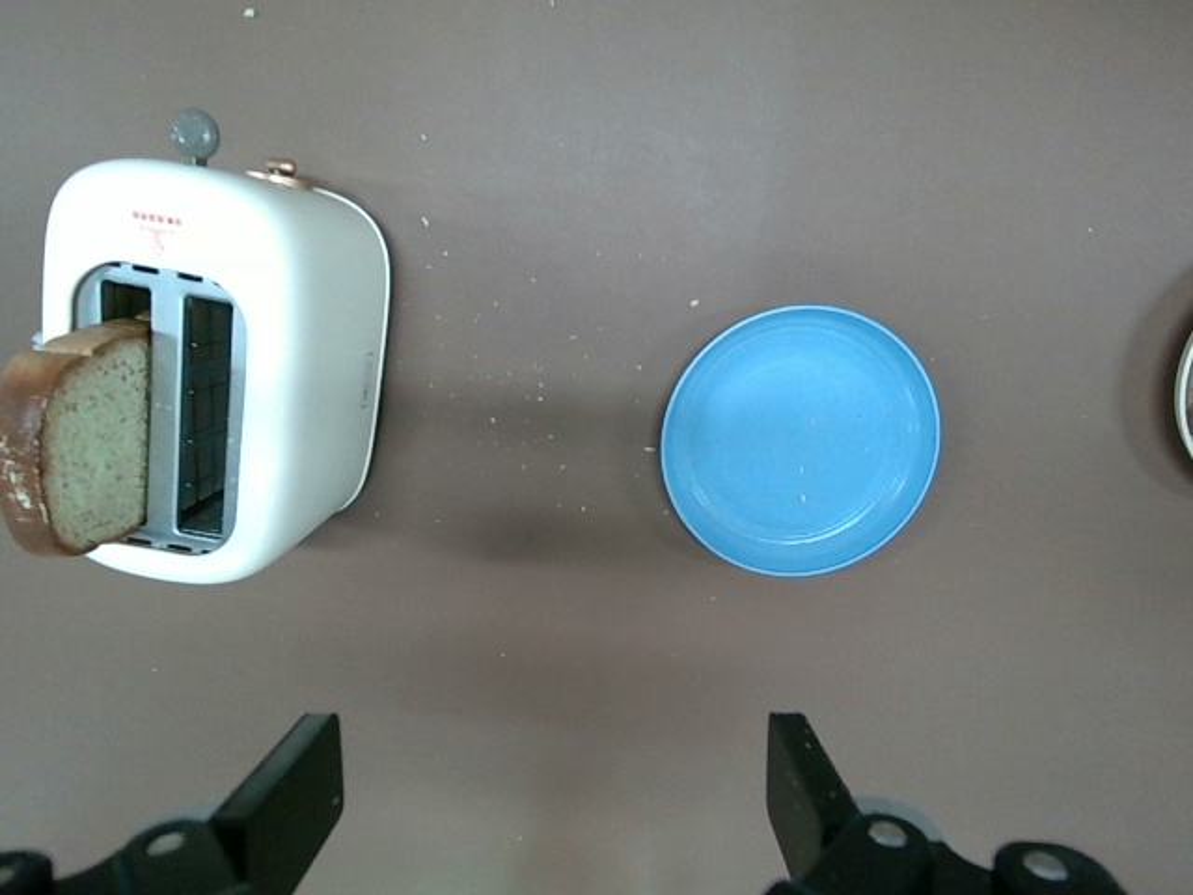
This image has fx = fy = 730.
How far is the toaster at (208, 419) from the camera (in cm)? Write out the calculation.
Real span ~ 21.8 cm
Edge pixels: (199, 583), (223, 170)
Span in the image = sqrt((223 - 199)**2 + (583 - 170)**2) = 414 px
Depth = focal length * real span / span in the image = 730 * 21.8 / 414 = 38.4 cm
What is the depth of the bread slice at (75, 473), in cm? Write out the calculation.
Real span ~ 10.5 cm
Edge pixels: (75, 330), (75, 554)
Span in the image = 554 - 330 = 224 px
Depth = focal length * real span / span in the image = 730 * 10.5 / 224 = 34.2 cm
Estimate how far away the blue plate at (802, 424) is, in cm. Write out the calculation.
Real span ~ 19.7 cm
Edge pixels: (662, 440), (938, 440)
Span in the image = 938 - 662 = 276 px
Depth = focal length * real span / span in the image = 730 * 19.7 / 276 = 52.1 cm
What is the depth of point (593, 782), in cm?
61.2
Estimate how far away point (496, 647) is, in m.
0.581
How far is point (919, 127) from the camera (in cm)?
48.2
